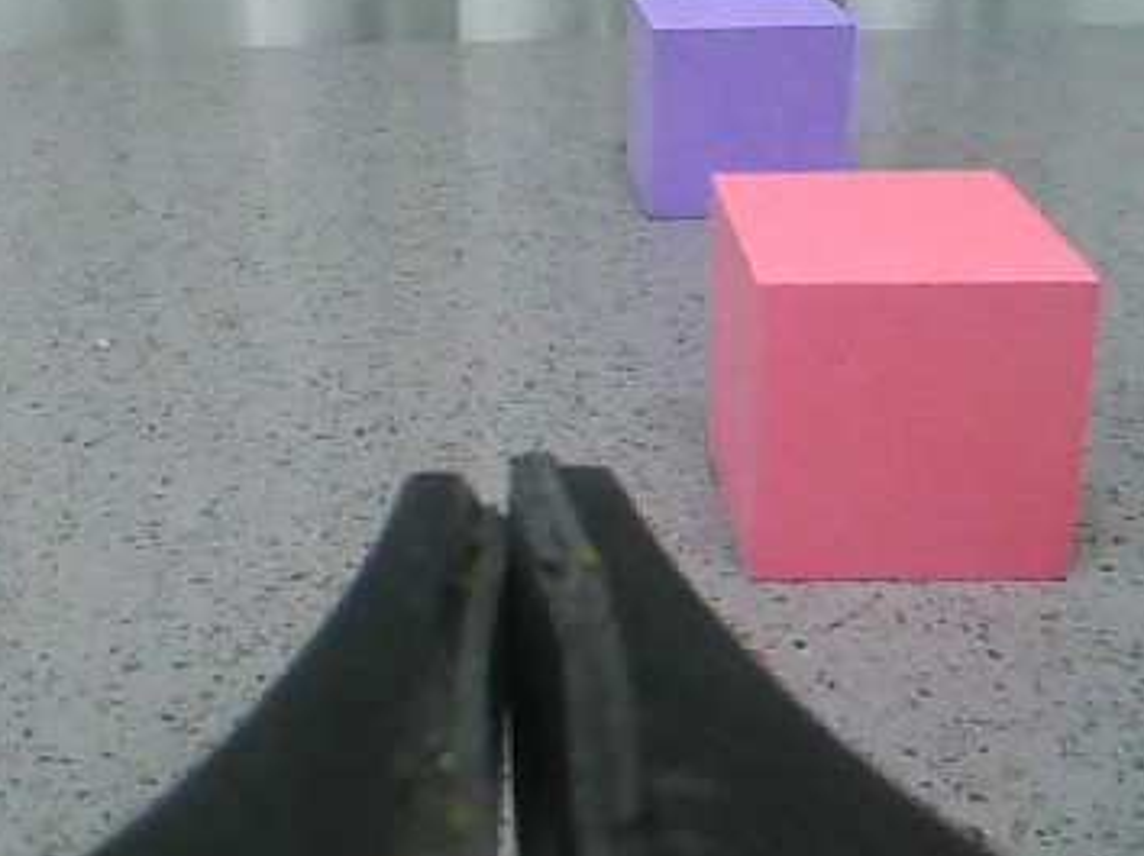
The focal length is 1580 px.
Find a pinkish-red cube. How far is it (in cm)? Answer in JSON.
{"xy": [903, 318], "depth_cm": 27.7}
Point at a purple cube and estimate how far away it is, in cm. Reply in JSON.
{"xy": [738, 69], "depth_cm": 46.6}
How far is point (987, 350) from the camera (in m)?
0.28
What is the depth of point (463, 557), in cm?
10.3
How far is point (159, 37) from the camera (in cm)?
70.7
